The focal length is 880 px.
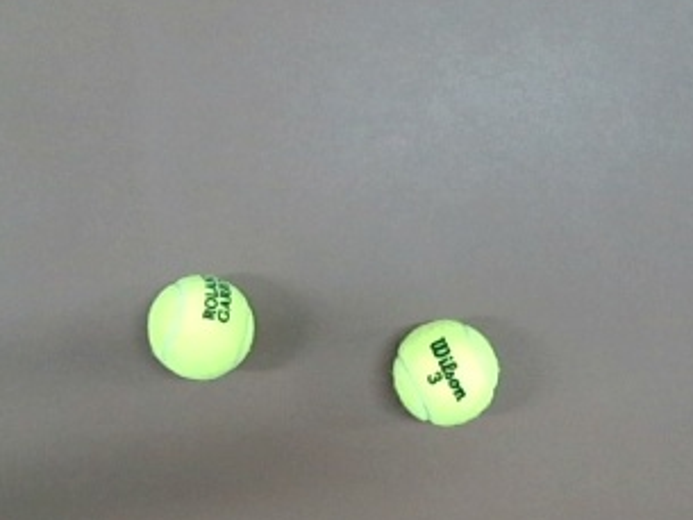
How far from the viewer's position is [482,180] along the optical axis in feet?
1.95

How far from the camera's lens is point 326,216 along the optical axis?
0.60 meters

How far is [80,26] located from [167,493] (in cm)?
32.4

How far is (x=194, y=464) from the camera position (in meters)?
0.61

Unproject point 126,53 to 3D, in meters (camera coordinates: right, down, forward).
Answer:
(-0.146, -0.137, 0.596)

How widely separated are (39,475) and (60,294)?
13.0 centimetres

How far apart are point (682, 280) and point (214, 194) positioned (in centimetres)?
32.6

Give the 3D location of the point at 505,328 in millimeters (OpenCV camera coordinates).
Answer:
(110, 47, 602)

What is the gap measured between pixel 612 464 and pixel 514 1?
32.6 centimetres

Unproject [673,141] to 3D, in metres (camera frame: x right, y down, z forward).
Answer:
(0.222, -0.080, 0.590)

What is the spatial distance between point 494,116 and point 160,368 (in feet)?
0.94

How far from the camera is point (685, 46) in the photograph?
0.59 meters

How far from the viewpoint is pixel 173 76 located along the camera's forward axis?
59.7cm

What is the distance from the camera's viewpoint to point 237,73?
595 mm

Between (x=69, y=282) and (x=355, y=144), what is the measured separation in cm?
21.7

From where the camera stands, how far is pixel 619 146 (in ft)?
1.94

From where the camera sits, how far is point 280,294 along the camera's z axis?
1.984ft

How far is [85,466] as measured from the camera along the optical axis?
616 millimetres
